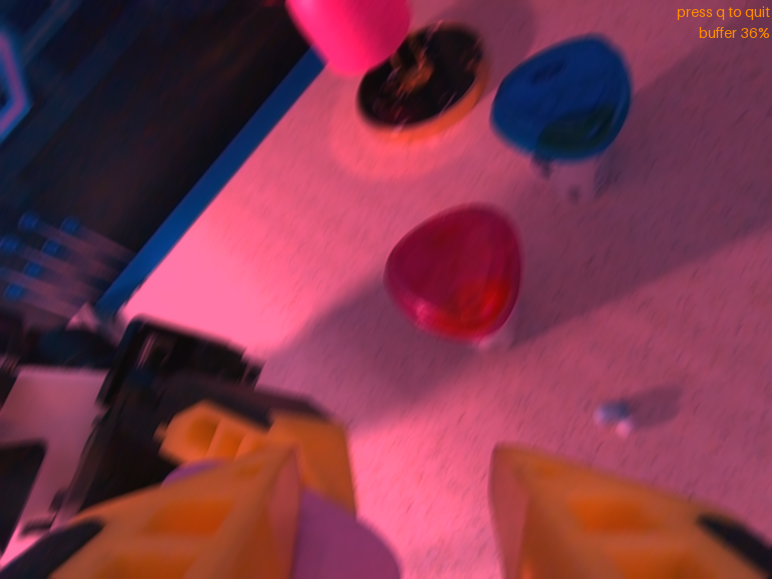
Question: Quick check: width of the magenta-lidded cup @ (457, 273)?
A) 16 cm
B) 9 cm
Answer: B

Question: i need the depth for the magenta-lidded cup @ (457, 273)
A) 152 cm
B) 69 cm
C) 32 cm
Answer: C

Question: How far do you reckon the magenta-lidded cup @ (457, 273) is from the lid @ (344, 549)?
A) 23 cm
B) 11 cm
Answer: A

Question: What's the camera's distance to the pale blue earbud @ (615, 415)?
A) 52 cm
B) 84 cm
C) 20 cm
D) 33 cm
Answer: D

